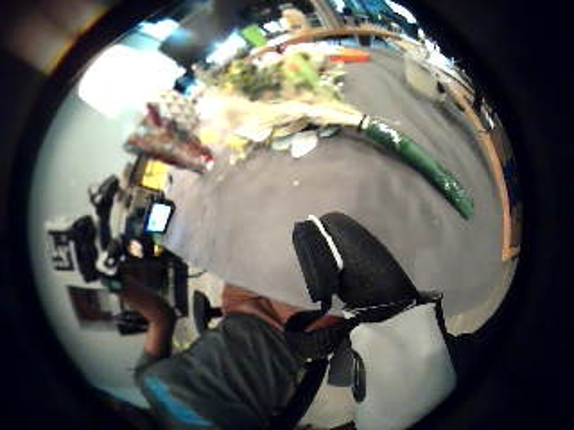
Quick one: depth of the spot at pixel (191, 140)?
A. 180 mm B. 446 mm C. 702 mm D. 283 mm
D
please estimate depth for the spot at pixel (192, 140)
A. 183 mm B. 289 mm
B
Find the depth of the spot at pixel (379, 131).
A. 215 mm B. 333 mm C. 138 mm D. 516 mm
C
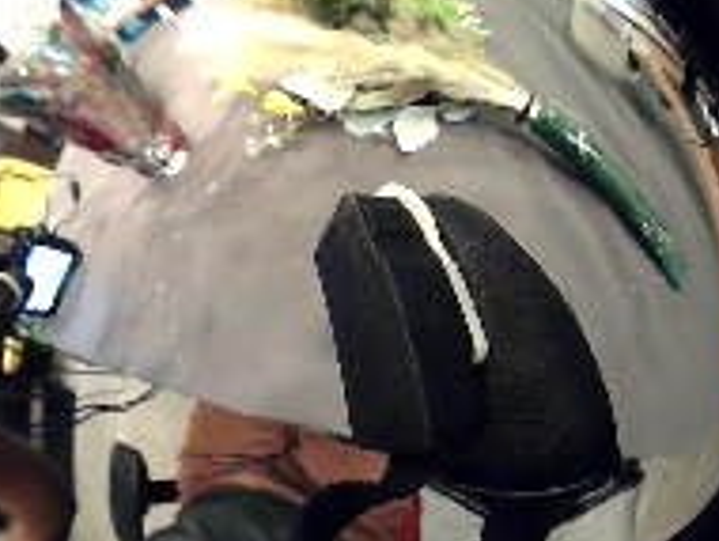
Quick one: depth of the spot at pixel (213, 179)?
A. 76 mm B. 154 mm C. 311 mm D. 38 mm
C
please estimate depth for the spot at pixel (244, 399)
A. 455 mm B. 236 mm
B
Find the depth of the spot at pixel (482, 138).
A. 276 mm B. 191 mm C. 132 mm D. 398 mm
A
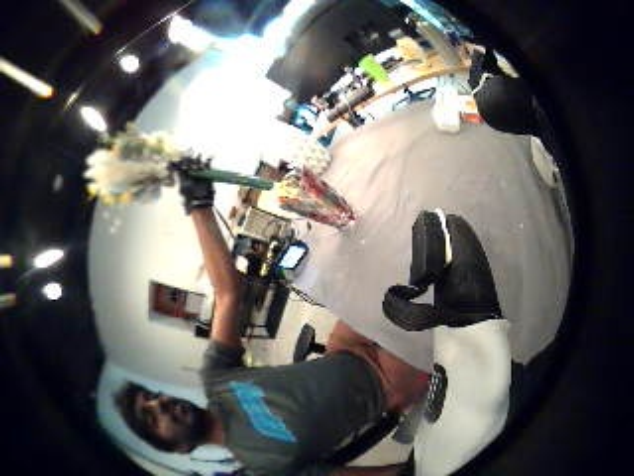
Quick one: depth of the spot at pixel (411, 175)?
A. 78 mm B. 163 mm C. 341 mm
C
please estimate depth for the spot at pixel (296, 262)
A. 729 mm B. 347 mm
A
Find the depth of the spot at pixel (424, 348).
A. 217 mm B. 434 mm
A
